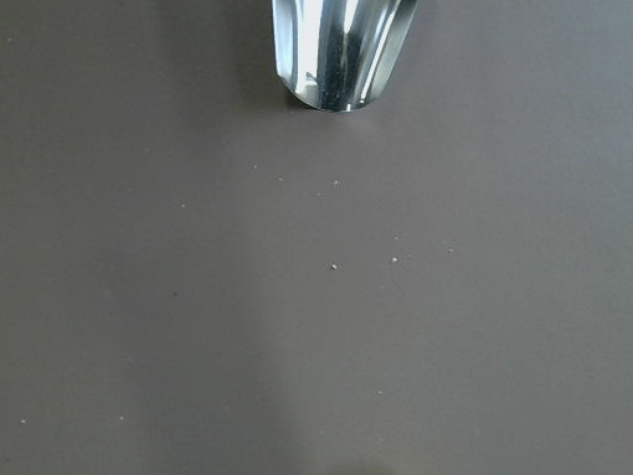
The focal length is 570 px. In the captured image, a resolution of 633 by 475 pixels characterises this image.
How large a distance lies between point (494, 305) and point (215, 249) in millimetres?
187

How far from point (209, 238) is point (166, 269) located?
0.113 ft

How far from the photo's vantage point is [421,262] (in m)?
0.376

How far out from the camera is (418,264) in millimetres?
376

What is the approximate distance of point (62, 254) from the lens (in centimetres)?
38.4

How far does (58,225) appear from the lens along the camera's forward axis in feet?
1.260

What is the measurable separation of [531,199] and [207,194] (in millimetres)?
213

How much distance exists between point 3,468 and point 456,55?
15.92 inches

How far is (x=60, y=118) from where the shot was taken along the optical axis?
1.253 ft

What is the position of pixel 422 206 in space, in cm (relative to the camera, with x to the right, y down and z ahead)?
(7.0, -2.0, 37.5)

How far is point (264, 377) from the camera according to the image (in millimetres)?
382

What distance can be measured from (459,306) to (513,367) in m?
0.053

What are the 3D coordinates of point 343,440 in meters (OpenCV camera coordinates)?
(0.018, 0.134, 0.382)

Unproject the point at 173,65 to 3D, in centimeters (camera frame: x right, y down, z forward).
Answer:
(-9.4, -11.4, 37.8)

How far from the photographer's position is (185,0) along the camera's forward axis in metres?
0.376

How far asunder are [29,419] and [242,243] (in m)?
0.183

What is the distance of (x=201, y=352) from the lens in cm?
38.3

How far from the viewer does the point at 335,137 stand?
37.5 centimetres
